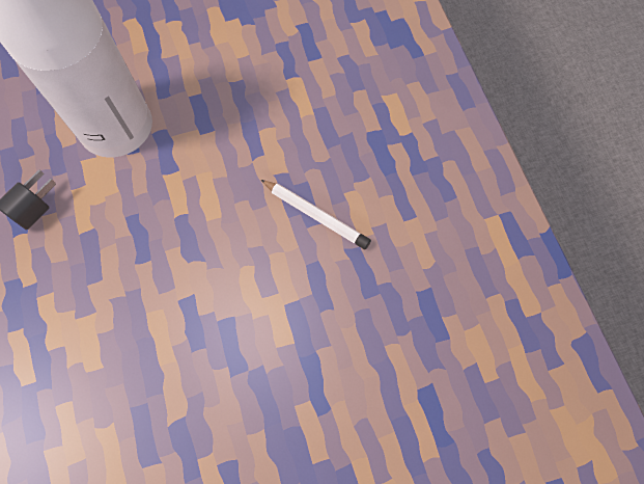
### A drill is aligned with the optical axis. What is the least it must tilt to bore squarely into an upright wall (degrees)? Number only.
70

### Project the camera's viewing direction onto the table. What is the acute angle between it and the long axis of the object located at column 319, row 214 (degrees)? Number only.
56

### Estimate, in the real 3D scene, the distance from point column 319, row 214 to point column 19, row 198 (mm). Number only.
229

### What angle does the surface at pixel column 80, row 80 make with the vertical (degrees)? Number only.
0

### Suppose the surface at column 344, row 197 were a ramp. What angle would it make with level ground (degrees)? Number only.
0

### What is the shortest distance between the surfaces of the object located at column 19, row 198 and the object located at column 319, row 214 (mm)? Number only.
162

